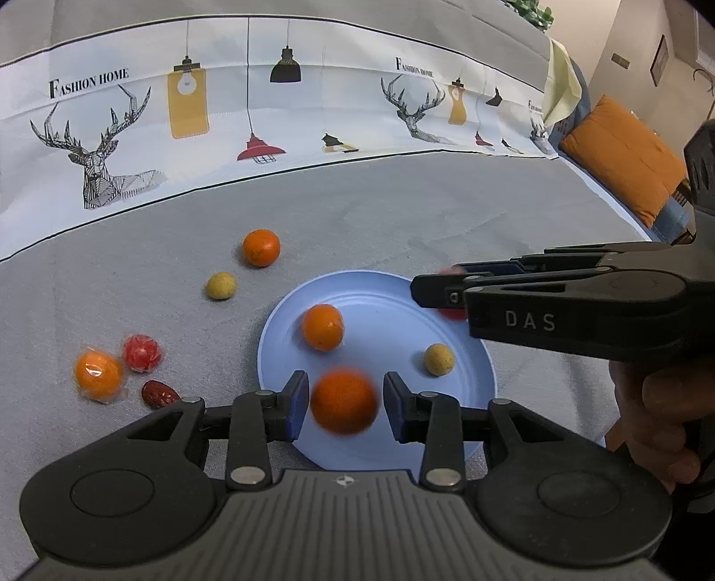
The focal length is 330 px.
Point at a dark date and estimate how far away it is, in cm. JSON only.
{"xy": [159, 394], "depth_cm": 20.7}
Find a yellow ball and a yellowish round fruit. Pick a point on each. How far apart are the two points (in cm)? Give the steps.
Yellow ball: pixel (220, 285), depth ≈ 28.8 cm
Yellowish round fruit: pixel (439, 359), depth ≈ 28.2 cm
Difference across the image ≈ 20.7 cm
Depth difference = 28.8 - 28.2 = 0.6 cm
Distance = √(difference across the image² + depth difference²) = √(20.7² + 0.6²) = 20.7 cm
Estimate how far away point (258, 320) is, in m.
0.29
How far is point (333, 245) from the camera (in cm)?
37.4
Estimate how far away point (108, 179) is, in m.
0.36
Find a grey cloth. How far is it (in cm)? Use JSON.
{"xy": [402, 215], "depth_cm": 44.5}
